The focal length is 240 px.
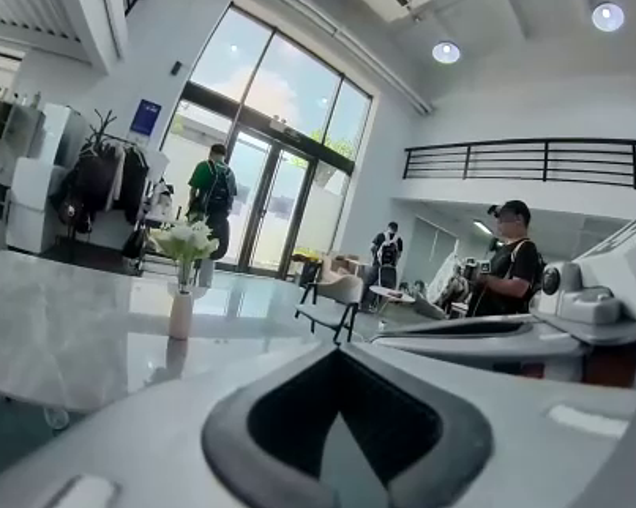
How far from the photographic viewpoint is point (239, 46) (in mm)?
3025

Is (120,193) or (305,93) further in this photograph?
(305,93)

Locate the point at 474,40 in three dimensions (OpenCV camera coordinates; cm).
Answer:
(320.6, -434.8, 315.1)

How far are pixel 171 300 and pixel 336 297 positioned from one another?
1550mm

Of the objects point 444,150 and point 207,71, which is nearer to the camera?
point 207,71

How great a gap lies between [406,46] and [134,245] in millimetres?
6412

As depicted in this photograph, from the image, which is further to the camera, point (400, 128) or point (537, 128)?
point (400, 128)

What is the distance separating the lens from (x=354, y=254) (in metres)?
4.870

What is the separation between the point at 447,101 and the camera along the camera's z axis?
168.48 inches

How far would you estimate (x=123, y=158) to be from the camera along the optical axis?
7.499 ft

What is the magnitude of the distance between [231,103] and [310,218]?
8.025 ft

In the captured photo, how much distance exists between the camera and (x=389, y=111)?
458.3 centimetres

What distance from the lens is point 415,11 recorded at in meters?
2.967

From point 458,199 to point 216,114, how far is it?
14.976 ft

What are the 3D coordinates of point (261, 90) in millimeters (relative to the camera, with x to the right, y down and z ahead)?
(-1007, -2742, 3441)

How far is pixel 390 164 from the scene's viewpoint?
4.922 m

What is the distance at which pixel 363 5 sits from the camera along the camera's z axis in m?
3.206

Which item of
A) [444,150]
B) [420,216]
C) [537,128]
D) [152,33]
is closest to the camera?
[152,33]

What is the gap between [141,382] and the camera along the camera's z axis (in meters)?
0.380

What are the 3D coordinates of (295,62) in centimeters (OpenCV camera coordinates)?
(-46.1, -352.5, 357.9)

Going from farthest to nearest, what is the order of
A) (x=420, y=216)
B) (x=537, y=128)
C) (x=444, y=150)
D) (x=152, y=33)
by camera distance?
(x=420, y=216) → (x=444, y=150) → (x=537, y=128) → (x=152, y=33)

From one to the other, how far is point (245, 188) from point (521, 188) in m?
4.719

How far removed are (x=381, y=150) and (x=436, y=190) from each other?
145.4 centimetres
